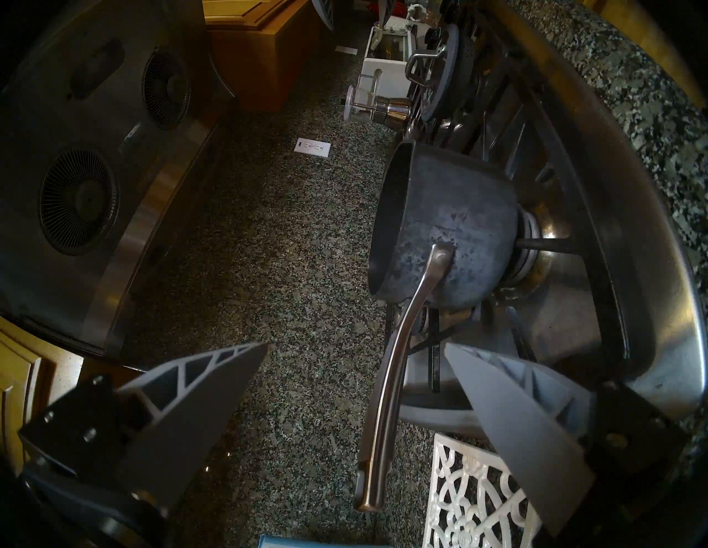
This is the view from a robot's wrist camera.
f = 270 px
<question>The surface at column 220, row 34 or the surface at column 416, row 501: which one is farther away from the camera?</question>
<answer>the surface at column 220, row 34</answer>
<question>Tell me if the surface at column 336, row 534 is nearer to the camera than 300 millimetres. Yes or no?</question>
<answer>no</answer>
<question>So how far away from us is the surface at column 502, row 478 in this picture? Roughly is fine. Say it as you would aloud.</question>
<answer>one hundred seventy-two millimetres</answer>
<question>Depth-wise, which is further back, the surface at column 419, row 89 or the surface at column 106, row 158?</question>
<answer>the surface at column 419, row 89</answer>
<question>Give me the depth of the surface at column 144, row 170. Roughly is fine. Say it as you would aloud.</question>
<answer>five hundred eighty-two millimetres</answer>
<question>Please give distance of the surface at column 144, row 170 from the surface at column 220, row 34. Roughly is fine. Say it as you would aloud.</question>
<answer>four hundred ninety-seven millimetres</answer>
